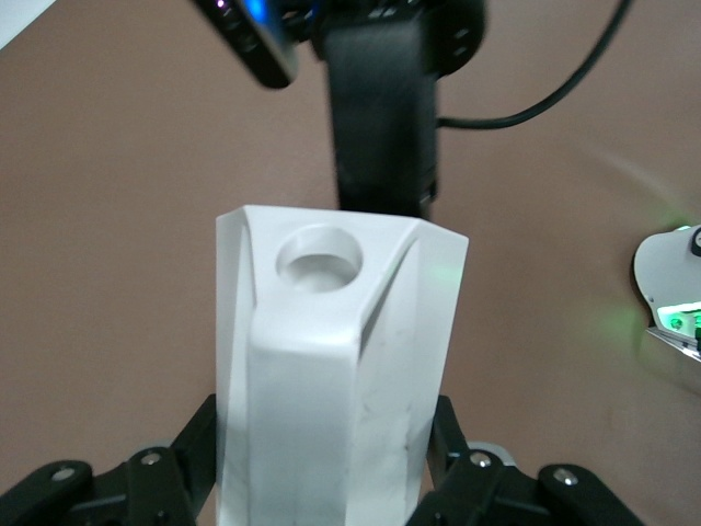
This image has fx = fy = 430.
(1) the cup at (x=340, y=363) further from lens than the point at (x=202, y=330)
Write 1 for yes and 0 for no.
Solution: 0
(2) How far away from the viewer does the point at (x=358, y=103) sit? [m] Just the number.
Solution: 0.160
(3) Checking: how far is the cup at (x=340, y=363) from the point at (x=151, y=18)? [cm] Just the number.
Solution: 70.0
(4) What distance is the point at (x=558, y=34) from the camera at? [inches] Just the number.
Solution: 29.1
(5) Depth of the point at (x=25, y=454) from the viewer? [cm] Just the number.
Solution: 44.3
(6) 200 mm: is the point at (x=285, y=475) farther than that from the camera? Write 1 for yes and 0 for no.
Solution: 0
